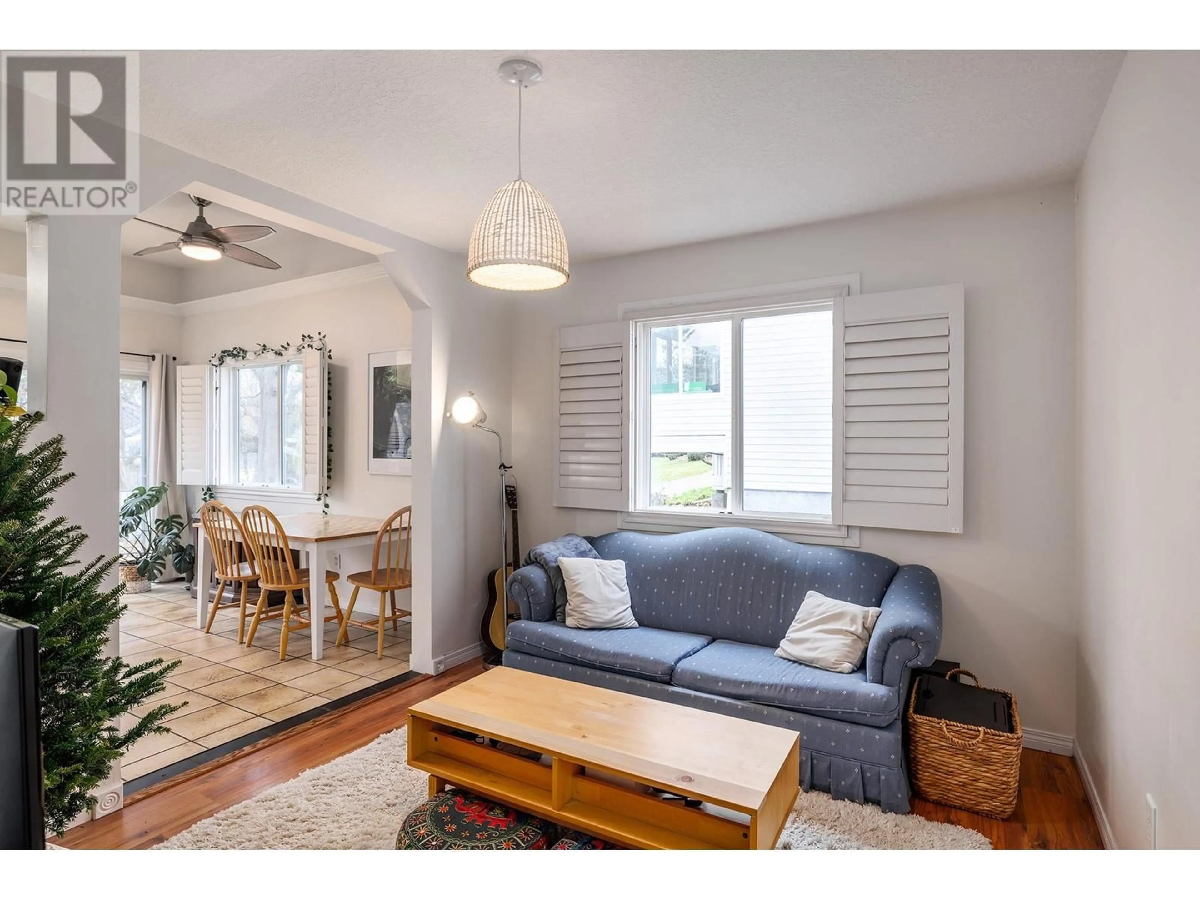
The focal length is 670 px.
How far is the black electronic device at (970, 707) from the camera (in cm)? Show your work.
Opposite edges: (914, 691), (1011, 712)
Physical size: about 38.7 cm
Size in the image = sqrt((1011 - 914)^2 + (712 - 691)^2) = 99 px
Depth = focal length * physical size / size in the image = 670 * 38.7 / 99 = 261.9 cm
